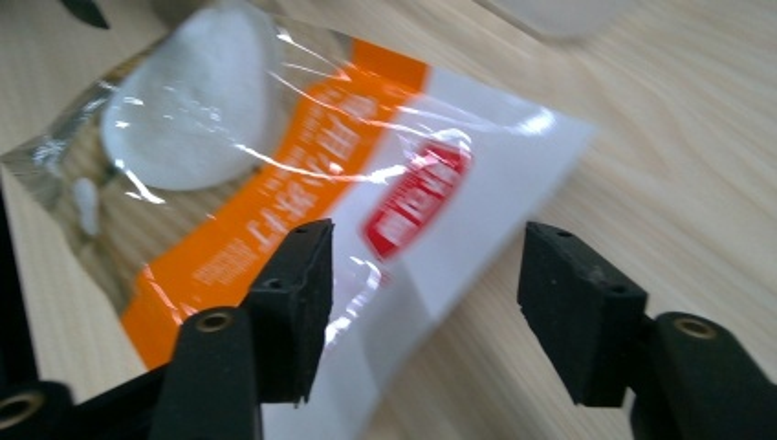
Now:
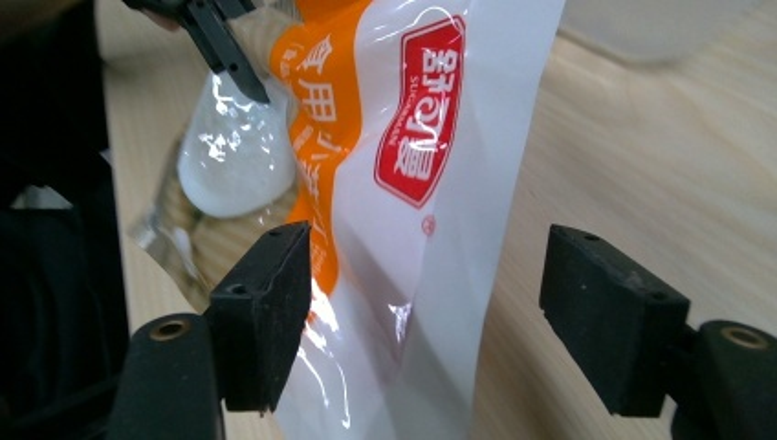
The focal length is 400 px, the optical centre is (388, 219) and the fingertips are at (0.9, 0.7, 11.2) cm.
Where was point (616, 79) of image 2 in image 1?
[533, 52]
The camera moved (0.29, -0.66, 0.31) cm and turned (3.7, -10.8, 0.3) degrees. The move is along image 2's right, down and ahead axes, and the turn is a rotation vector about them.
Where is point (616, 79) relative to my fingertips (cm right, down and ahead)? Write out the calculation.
Match in image 1: (533, 52)
Lens distortion: small
Without the rotation = (533, 52) rotated by (-3.7, 10.8, -0.3) degrees = (620, 67)
Disparity in y = 67 - 79 = -12 px
Pixels from centre = 67 - 219 = -152 px
Depth = (focal length × move down - pixels from centre × move ahead) / disparity = (400 × (-0.66) - (-152) × 0.31) / (-12) = (-264 - (-47.12)) / (-12) = -216.88 / (-12) = 18.1 cm
Right of the camera ≈ 10.5 cm
Down from the camera ≈ -6.4 cm
From the fingertips = (right, down, depth) - fingertips = (10.5, -6.4, 18.1) - (0.9, 0.7, 11.2) = (9.6, -7.1, 6.9) cm
Is that point where the fingertips would close? no
